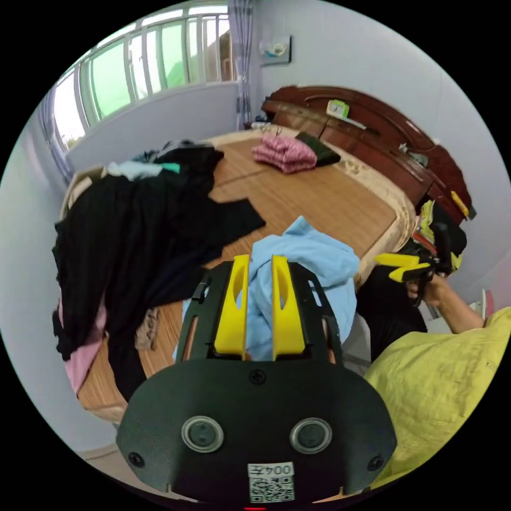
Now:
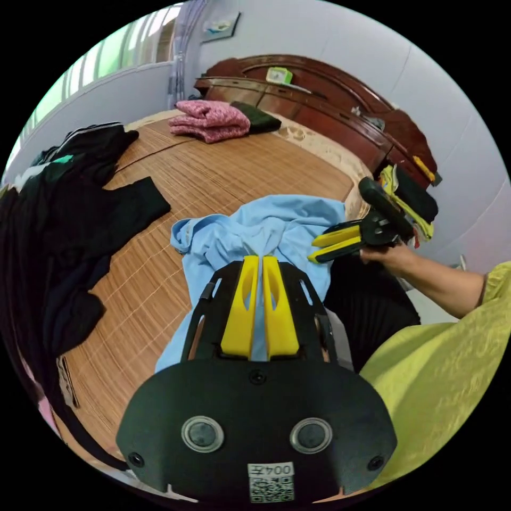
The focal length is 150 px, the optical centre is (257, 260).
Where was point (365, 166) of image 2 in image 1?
[409, 201]
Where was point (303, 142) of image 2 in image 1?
[358, 176]
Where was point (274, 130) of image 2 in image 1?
[334, 163]
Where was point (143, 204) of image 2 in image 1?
[245, 217]
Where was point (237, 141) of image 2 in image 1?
[306, 174]
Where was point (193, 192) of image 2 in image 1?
[280, 215]
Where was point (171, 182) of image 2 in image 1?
[263, 204]
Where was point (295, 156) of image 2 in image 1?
[350, 190]
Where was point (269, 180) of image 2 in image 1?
[331, 212]
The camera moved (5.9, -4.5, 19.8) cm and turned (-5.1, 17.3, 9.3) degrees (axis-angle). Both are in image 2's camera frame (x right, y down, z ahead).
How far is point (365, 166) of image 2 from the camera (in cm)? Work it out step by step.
Same point in image 1: (409, 201)
Lens distortion: too large to triangulate
Depth: about 64.1 cm
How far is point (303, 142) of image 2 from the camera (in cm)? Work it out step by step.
Same point in image 1: (358, 176)
Lens distortion: too large to triangulate
Depth: about 69.3 cm
